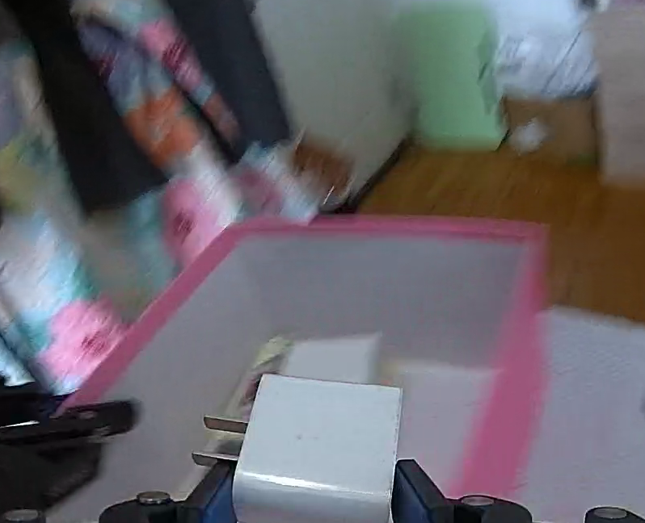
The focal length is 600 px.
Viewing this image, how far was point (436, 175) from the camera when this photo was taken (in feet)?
7.30

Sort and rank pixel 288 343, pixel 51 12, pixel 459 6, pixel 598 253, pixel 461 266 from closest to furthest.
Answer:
1. pixel 461 266
2. pixel 288 343
3. pixel 51 12
4. pixel 598 253
5. pixel 459 6

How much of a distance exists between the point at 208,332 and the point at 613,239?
61.04 inches

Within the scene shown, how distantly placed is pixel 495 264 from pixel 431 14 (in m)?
2.13

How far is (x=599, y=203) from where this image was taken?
5.863ft

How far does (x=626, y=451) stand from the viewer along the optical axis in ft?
0.96

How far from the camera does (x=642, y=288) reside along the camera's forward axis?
1.42 metres

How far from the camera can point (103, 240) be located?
970 mm

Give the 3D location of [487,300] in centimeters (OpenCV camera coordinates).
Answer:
(9.4, 2.1, 33.3)

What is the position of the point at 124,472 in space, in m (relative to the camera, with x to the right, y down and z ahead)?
(-0.112, 0.117, 0.312)

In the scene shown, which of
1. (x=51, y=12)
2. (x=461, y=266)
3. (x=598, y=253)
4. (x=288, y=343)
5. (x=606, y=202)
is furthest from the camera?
(x=606, y=202)

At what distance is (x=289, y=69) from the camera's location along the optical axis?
1.83 meters

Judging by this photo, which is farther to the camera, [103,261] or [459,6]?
[459,6]

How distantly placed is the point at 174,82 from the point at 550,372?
0.91 metres

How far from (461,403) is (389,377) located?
0.174 ft

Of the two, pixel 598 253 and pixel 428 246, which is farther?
pixel 598 253

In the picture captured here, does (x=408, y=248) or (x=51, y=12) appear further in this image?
(x=51, y=12)

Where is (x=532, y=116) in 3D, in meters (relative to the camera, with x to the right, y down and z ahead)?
(0.746, -0.536, 2.036)

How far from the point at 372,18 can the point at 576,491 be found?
2.23 m

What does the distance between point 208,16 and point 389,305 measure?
714 mm

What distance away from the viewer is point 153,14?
0.96 meters

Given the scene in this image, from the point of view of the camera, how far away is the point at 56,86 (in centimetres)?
89.6

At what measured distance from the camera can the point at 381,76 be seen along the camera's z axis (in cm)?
232.3
